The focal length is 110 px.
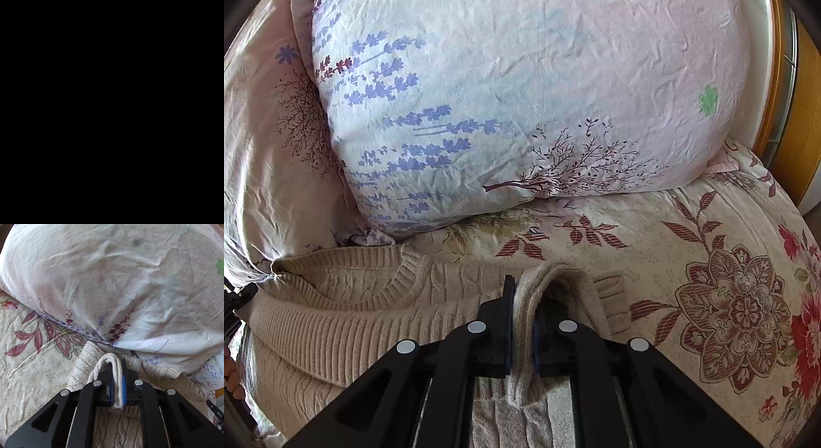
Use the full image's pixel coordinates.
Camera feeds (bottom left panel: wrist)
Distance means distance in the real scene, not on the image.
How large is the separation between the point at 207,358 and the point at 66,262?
0.268m

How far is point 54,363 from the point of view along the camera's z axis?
0.118 meters

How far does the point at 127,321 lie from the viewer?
115 millimetres

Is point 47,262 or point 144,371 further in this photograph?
point 144,371

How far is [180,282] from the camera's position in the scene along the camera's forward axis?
71mm

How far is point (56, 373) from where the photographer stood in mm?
113

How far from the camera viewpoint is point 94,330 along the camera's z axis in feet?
0.437

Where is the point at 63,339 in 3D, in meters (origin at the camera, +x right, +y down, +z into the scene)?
(-0.069, 0.004, 0.141)

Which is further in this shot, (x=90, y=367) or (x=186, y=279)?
(x=90, y=367)

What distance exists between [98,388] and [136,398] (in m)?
0.030

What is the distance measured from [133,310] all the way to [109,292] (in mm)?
30

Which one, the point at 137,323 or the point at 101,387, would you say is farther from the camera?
the point at 137,323

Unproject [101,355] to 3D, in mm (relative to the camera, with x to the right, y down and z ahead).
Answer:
(-13, 24, 131)

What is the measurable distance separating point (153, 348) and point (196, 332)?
0.062 metres

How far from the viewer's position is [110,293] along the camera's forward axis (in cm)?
8.9

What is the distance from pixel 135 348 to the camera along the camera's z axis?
14.0 centimetres

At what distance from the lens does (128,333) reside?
130 mm

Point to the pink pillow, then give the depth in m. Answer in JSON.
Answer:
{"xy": [118, 284], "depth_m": 0.082}
